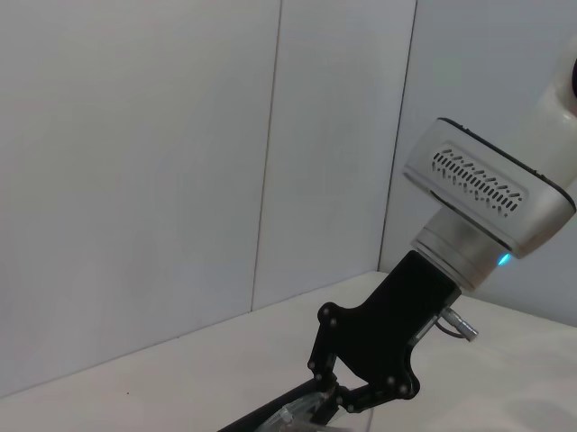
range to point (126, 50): 54 centimeters.
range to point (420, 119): 99 centimeters.
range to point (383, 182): 101 centimeters.
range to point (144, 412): 53 centimeters.
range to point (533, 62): 88 centimeters.
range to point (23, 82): 47 centimeters.
